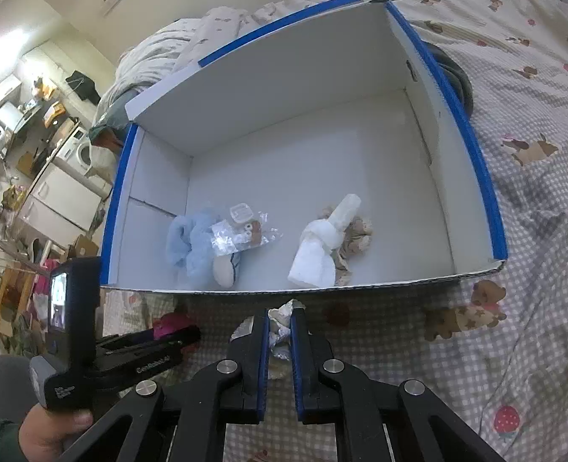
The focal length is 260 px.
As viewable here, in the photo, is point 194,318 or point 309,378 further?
point 194,318

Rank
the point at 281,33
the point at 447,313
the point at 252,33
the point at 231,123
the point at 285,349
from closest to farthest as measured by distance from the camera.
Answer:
the point at 285,349 < the point at 447,313 < the point at 281,33 < the point at 231,123 < the point at 252,33

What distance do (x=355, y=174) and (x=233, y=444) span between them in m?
0.282

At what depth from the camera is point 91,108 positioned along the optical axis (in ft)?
7.682

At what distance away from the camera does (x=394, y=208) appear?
8.96 inches

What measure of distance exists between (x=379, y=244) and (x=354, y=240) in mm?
24

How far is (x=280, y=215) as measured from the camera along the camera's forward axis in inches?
11.18

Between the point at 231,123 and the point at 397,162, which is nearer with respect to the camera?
the point at 397,162

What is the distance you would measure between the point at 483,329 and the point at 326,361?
147mm

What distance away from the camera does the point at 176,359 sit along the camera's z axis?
0.612ft

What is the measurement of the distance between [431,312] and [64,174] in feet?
10.257

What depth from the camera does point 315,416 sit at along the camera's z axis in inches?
2.39

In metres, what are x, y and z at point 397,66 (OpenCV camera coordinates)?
(0.122, -0.180, 0.220)

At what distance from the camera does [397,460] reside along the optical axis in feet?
0.152

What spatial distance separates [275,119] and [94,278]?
279 mm

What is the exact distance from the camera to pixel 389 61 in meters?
0.217

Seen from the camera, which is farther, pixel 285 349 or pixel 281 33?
pixel 281 33

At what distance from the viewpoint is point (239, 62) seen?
0.758ft

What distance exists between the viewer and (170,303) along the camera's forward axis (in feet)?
1.020

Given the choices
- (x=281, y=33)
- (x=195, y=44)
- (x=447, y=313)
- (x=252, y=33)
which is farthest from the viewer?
(x=195, y=44)

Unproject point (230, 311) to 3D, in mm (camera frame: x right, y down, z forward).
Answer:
(-58, 86, 266)

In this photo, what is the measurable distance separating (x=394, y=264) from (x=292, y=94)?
0.718 feet

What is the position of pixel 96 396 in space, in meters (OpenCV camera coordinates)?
(-0.134, 0.114, 0.120)
